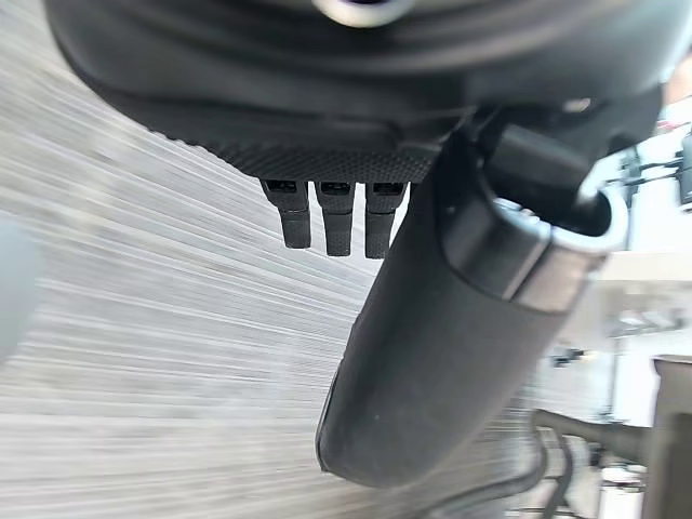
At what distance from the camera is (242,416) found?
653mm

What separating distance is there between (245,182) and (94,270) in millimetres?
297

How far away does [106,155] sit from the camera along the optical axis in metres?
0.51

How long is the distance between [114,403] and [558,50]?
0.68 meters

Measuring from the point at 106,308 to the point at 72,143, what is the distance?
0.25 metres

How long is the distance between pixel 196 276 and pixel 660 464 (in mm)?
888

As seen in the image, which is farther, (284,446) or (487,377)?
(284,446)

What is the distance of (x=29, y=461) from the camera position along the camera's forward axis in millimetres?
445

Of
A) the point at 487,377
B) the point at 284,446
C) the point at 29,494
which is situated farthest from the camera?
the point at 284,446

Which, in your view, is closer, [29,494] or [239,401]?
[29,494]

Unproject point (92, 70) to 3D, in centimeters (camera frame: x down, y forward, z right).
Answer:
(-2.8, 4.3, -3.7)

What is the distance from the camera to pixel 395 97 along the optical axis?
43mm

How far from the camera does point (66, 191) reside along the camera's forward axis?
0.48 m

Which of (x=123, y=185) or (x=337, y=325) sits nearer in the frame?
(x=123, y=185)

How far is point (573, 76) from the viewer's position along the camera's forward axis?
40 mm

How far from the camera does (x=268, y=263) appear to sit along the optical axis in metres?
0.68

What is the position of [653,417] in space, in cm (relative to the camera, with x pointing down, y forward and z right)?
(26.2, 58.1, 53.6)

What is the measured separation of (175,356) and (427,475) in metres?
0.61

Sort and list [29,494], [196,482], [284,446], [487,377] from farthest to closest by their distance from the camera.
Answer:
[284,446] → [196,482] → [29,494] → [487,377]

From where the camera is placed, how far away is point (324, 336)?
78.4 cm

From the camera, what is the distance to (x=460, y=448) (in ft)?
0.23

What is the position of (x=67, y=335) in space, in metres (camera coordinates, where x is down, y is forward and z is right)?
(0.091, 0.476, -0.437)

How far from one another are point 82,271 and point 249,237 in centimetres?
26.8
